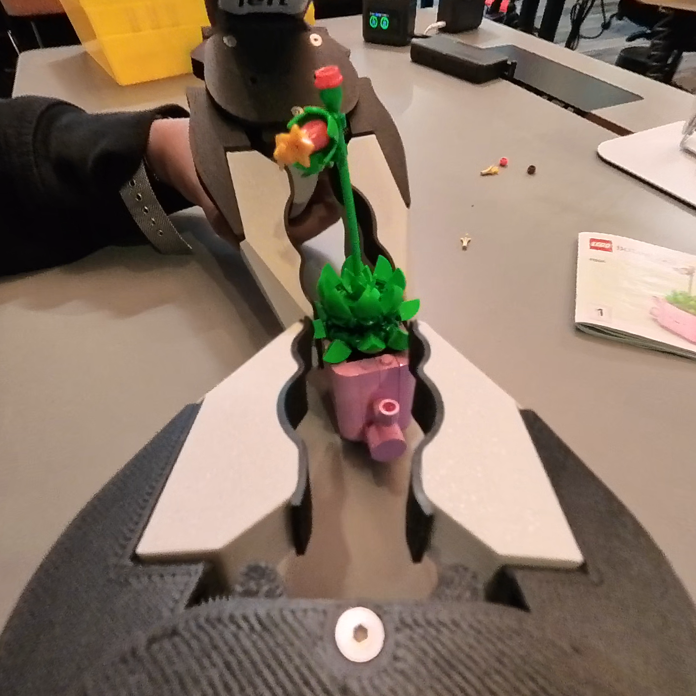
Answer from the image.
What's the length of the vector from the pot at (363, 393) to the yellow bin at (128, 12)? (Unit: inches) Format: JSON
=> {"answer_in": 22.4}
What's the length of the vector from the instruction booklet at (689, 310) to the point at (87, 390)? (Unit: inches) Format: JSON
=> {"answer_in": 14.0}
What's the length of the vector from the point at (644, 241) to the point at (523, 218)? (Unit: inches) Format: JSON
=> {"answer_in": 3.4}
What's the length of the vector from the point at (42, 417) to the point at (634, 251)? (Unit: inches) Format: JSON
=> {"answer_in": 15.0}
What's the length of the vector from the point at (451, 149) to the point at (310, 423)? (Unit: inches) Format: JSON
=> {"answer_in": 13.0}
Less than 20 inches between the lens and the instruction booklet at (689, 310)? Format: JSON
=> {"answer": true}
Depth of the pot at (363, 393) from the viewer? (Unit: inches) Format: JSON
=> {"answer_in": 6.2}
